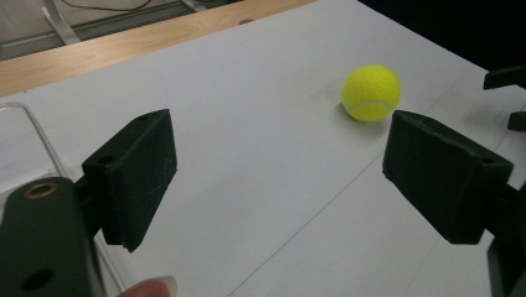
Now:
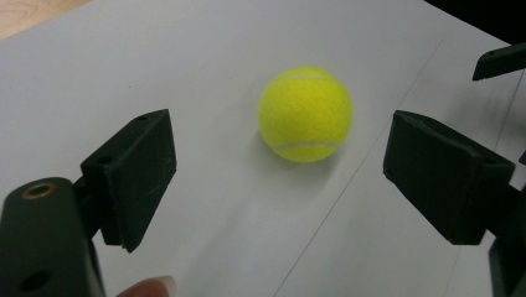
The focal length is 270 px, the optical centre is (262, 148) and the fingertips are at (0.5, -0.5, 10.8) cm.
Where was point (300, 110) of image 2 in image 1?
[372, 81]
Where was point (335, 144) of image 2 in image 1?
[389, 107]
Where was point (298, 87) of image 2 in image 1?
[371, 70]
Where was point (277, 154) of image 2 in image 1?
[349, 113]
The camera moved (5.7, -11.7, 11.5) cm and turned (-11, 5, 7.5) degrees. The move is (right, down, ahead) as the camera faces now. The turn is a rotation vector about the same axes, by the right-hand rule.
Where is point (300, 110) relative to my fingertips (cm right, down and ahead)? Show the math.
Same point in image 1: (372, 81)
Lens distortion: small
Corrected for the turn = (372, 81) rotated by (11, -5, -7.5) degrees = (339, 12)
Disparity in y = 12 − 110 = -98 px
Pixels from centre = 12 − 148 = -136 px
Depth = (focal length × move down − pixels from centre × move ahead) ÷ disparity = (270 × (-11.7) − (-136) × 11.5) ÷ (-98) = (-3159 − (-1564)) ÷ (-98) = -1595 ÷ (-98) = 16.3 cm
Right of the camera = (x − centre x) × depth ÷ focal length = (300 − 262) × 16.3 ÷ 270 = 2.3 cm
Down from the camera = (y − centre y) × depth ÷ focal length = (110 − 148) × 16.3 ÷ 270 = -2.3 cm
From the fingertips = (right, down, depth) − fingertips = (2.3, -2.3, 16.3) − (0.5, -0.5, 10.8) = (1.8, -1.8, 5.5) cm
Between the fingers? no
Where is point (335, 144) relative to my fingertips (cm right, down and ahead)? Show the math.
Same point in image 1: (389, 107)
Lens distortion: small
Corrected for the turn = (389, 107) rotated by (11, -5, -7.5) degrees = (357, 39)
Disparity in y = 39 − 144 = -105 px
Pixels from centre = 39 − 148 = -109 px
Depth = (focal length × move down − pixels from centre × move ahead) ÷ disparity = (270 × (-11.7) − (-109) × 11.5) ÷ (-105) = (-3159 − (-1253.5)) ÷ (-105) = -1905.5 ÷ (-105) = 18.1 cm
Right of the camera = (x − centre x) × depth ÷ focal length = (335 − 262) × 18.1 ÷ 270 = 4.9 cm
Down from the camera = (y − centre y) × depth ÷ focal length = (144 − 148) × 18.1 ÷ 270 = -0.3 cm
From the fingertips = (right, down, depth) − fingertips = (4.9, -0.3, 18.1) − (0.5, -0.5, 10.8) = (4.4, 0.2, 7.3) cm
Between the fingers? no
